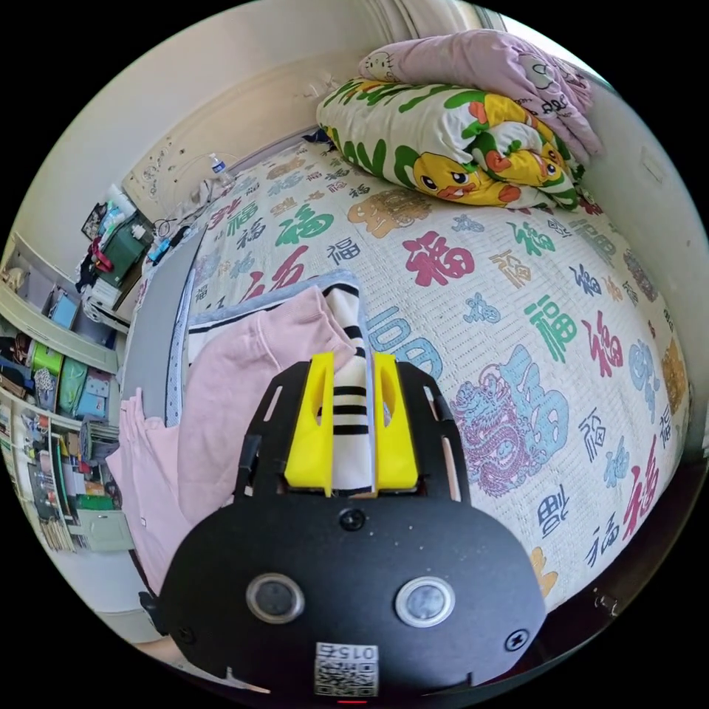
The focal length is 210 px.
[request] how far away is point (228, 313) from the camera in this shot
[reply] Around 34.7 cm.
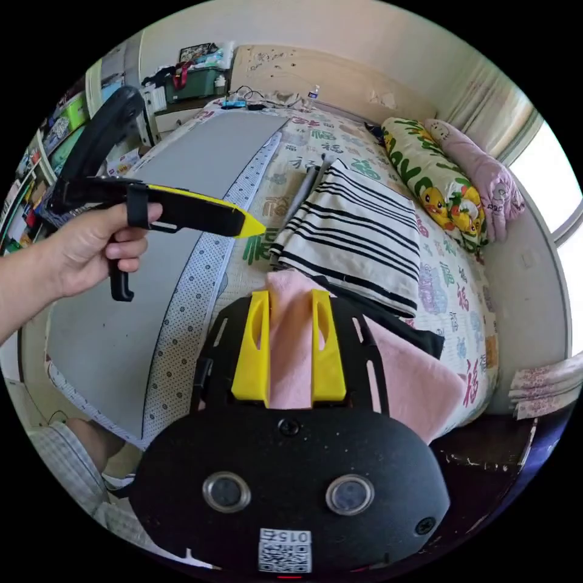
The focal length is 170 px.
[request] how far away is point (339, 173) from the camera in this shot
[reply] Around 50.9 cm.
